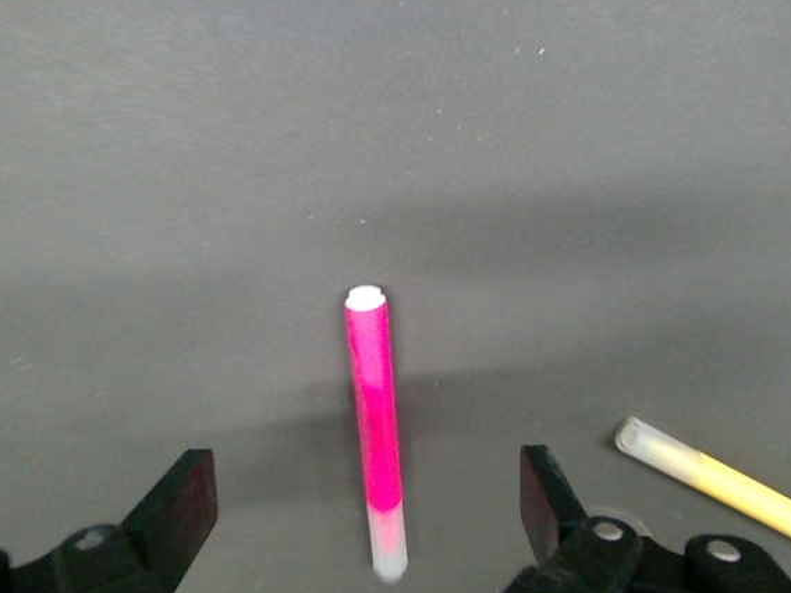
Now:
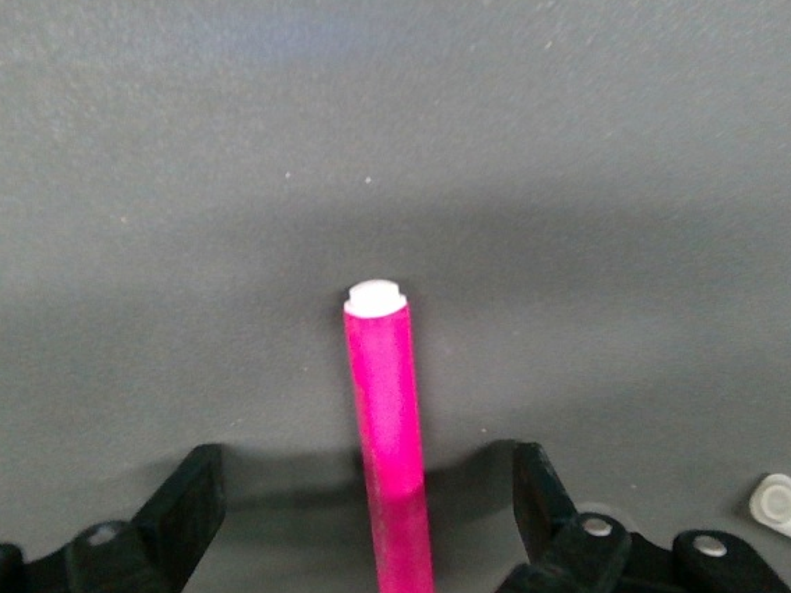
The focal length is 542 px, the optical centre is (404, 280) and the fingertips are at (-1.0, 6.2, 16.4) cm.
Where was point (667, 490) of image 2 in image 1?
[561, 428]
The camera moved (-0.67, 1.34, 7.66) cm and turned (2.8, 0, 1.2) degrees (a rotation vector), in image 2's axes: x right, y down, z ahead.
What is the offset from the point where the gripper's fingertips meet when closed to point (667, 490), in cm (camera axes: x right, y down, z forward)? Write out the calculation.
In image 1: (561, 428)
Lens distortion: small
With the camera's turn undone = (561, 428) rotated by (-2.8, 0, -1.2) degrees = (567, 453)
Disparity in x = 567 − 667 = -100 px
Pixels from centre = 567 − 404 = 163 px
Depth = (focal length × move right − pixels from centre × move ahead) / disparity = (542 × (-0.67) − 163 × 7.66) / (-100) = (-363.14 − 1248.58) / (-100) = -1611.72 / (-100) = 16.1 cm
Right of the camera = (x − centre x) × depth / focal length = (667 − 404) × 16.1 / 542 = 7.8 cm
Down from the camera = (y − centre y) × depth / focal length = (490 − 280) × 16.1 / 542 = 6.2 cm
From the fingertips = (right, down, depth) − fingertips = (7.8, 6.2, 16.1) − (-1.0, 6.2, 16.4) = (8.8, 0.0, -0.3) cm
Between the fingers? no
